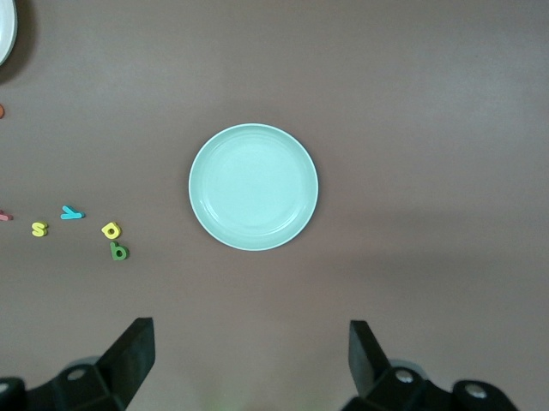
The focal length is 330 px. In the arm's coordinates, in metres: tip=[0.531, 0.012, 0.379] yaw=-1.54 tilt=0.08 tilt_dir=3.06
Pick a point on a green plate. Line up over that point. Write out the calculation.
Green plate: at (254, 187)
Going straight down, the gripper lands at: (269, 198)
Gap right in the image ~ -0.023 m
Gap up in the image ~ 0.018 m
Image right, in the arm's axes = (cos(yaw), sin(yaw)) = (cos(-1.54), sin(-1.54)) = (0.031, -1.000)
Image up, in the arm's axes = (-sin(yaw), cos(yaw)) = (1.000, 0.031)
Move = gap right * image right + gap up * image up = -0.023 * (0.031, -1.000) + 0.018 * (1.000, 0.031) = (0.017, 0.024) m
New position = tip + move = (0.531, 0.012) + (0.017, 0.024) = (0.548, 0.036) m
Length of the move = sqrt(0.017**2 + 0.024**2) = 0.029 m
Lined up already (within 0.02 m)? 0.029 >= 0.02, so no
